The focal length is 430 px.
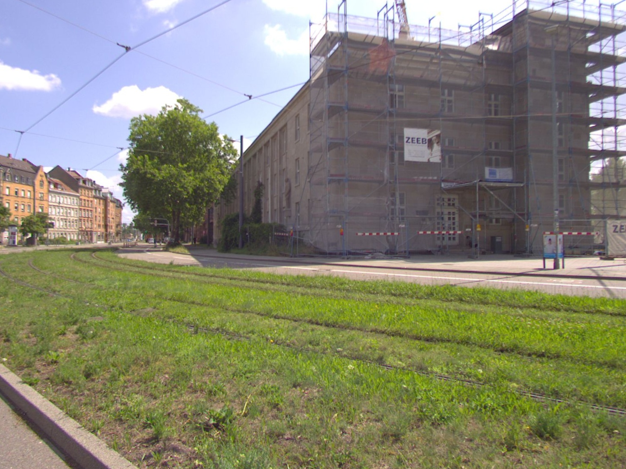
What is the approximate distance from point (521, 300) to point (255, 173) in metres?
45.6

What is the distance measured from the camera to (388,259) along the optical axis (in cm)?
2323

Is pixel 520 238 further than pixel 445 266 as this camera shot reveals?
Yes

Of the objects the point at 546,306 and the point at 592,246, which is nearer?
the point at 546,306

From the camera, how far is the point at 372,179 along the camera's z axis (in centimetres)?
2459

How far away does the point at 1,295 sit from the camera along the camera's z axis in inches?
388

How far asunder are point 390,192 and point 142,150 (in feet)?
101

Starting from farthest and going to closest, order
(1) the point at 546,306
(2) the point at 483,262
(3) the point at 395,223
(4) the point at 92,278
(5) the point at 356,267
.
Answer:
(3) the point at 395,223 → (2) the point at 483,262 → (5) the point at 356,267 → (4) the point at 92,278 → (1) the point at 546,306

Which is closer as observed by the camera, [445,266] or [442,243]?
[445,266]

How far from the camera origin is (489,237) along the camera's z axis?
28.9m

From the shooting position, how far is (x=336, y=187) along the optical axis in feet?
87.5

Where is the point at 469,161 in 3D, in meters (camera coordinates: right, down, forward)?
(10.11, -4.66, 28.58)

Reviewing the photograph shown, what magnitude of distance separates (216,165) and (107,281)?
37.2 meters

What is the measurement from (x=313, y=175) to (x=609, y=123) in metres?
19.4

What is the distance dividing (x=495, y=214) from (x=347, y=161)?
10097 mm

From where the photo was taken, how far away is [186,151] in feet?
153

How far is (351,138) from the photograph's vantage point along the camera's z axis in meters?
25.7

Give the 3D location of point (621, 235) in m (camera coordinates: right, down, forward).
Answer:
(15.66, 0.05, 23.17)

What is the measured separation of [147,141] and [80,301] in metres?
39.1

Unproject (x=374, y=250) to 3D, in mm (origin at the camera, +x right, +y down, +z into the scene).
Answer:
(3653, 941, 26239)

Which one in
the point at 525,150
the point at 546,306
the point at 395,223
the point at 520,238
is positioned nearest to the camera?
the point at 546,306

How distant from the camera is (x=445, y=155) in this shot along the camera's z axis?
2666 centimetres

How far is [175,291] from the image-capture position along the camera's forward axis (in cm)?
1090
